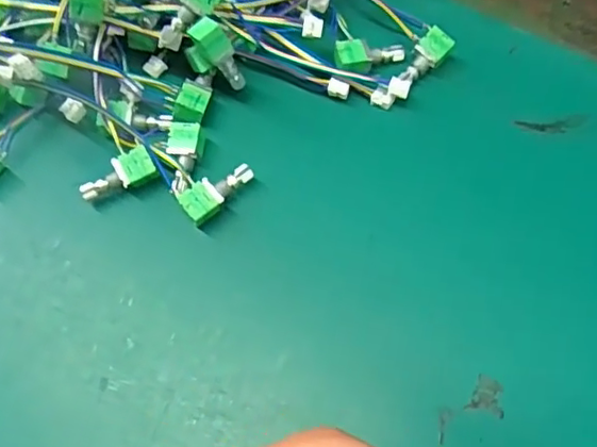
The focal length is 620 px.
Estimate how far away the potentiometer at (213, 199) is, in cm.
22.3
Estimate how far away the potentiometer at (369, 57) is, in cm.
25.2
